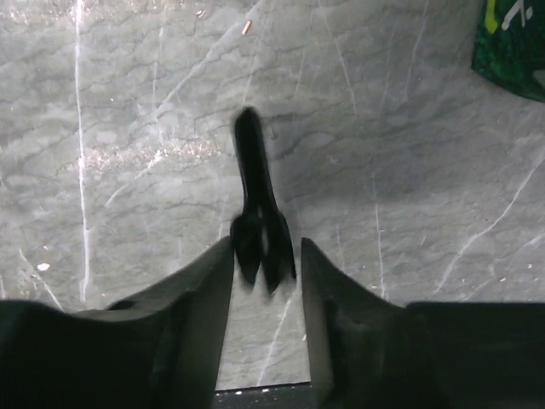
tool tip to the green pouch (centimetres) = 12
